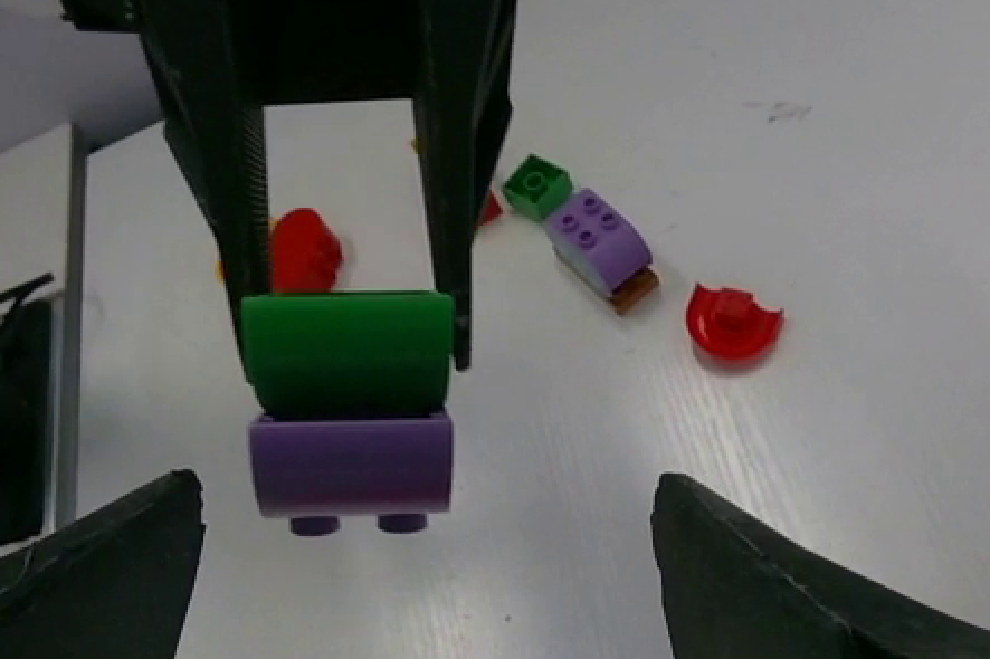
> need to line the fingers up with the purple lego @ (x=320, y=470), which way, left or right?
Left, judging by the image.
> Side offset from my fingertips to the purple brick @ (x=588, y=231)?
Best guess: 76 mm right.
> How far to go forward till I'm level with the green brick @ (x=539, y=186)?
Still 366 mm.
> What's the forward offset of the purple brick @ (x=588, y=231) from the fingertips along the tool axis?
296 mm from the fingertips.
> How far is the green brick @ (x=539, y=186) displaced sideways from the gripper fingers?
Probably 55 mm right.
